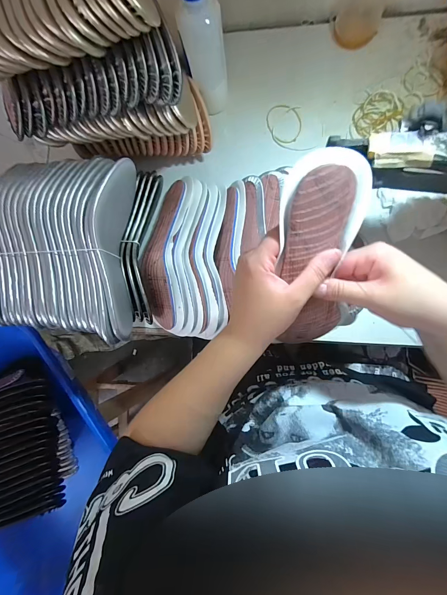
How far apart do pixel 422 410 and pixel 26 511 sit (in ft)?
1.842

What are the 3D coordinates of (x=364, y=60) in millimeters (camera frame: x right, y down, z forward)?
(223, -374, 471)

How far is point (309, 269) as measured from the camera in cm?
26.8

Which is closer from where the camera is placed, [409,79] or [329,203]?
[329,203]

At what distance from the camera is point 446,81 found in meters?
0.451

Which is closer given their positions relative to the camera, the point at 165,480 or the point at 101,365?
the point at 165,480

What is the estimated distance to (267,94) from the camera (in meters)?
0.491

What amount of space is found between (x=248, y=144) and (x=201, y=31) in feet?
0.500

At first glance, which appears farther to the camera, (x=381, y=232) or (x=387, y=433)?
(x=381, y=232)

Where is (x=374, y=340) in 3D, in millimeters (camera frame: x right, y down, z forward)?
(234, 69, 439)

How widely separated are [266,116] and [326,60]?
129mm

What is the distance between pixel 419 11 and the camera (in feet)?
1.558

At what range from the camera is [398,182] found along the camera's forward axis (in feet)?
1.151

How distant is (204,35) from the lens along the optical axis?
0.379m

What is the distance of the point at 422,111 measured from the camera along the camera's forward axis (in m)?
0.263

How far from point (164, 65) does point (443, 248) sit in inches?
17.81

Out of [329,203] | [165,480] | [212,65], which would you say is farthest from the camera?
[212,65]

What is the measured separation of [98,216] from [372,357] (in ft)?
1.577

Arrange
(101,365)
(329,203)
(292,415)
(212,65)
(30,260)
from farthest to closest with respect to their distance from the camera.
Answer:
1. (101,365)
2. (212,65)
3. (30,260)
4. (292,415)
5. (329,203)

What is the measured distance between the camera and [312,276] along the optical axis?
0.267 metres

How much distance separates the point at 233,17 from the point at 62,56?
1.045 ft

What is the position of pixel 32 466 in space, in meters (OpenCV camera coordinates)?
(-0.290, 0.258, 0.414)

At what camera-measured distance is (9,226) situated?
0.362 meters
